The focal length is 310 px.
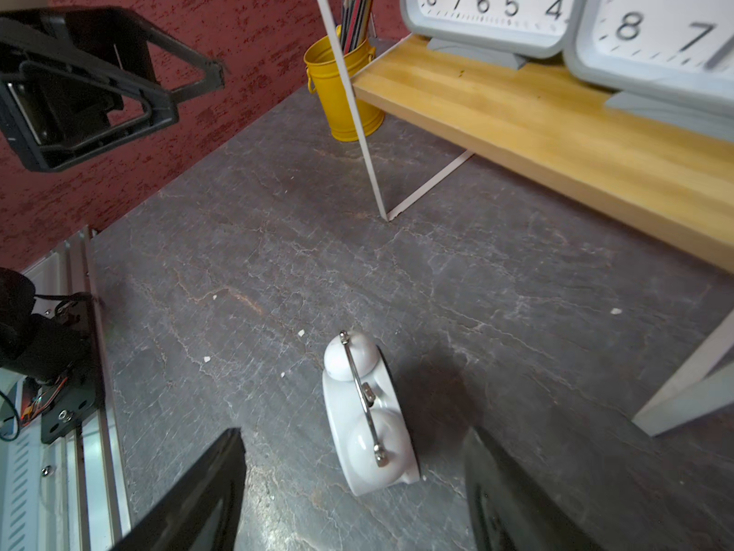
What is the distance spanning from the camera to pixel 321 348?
1.044 feet

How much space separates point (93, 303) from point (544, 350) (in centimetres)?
59.3

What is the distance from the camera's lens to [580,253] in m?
0.30

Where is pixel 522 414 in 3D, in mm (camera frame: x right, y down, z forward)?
(119, 100, 247)

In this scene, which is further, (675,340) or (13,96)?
(675,340)

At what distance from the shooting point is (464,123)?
0.19 metres

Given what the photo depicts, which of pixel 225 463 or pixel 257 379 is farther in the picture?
pixel 257 379

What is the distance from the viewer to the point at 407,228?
0.37 m

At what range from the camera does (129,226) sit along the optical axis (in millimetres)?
539

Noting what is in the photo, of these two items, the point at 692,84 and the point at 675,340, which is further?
the point at 675,340

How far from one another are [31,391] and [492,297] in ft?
1.82

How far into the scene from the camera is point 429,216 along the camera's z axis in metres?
0.37

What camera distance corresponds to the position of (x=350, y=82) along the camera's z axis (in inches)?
10.09

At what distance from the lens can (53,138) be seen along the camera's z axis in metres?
0.16

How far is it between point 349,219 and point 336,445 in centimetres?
27.4

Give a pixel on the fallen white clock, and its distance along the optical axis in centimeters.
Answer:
[367,419], 17.4 centimeters

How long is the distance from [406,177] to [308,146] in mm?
207

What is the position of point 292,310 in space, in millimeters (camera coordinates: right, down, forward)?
(-86, 37, 352)
